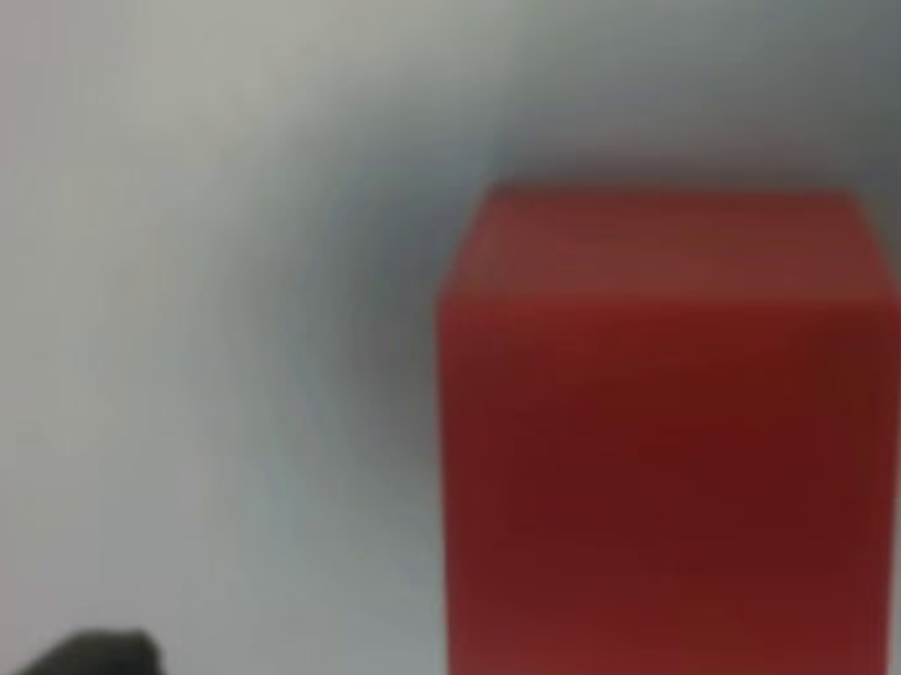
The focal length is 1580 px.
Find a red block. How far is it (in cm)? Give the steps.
Location: (671, 367)
Edge pixels: (446, 448), (897, 453)
Span in the image = sqrt((897 - 446)^2 + (453 - 448)^2) = 451 px
Physical span: about 3.8 cm
Depth = focal length * physical span / span in the image = 1580 * 3.8 / 451 = 13.3 cm
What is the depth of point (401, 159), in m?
0.17
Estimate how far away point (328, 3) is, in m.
0.16
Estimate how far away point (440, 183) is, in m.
0.17
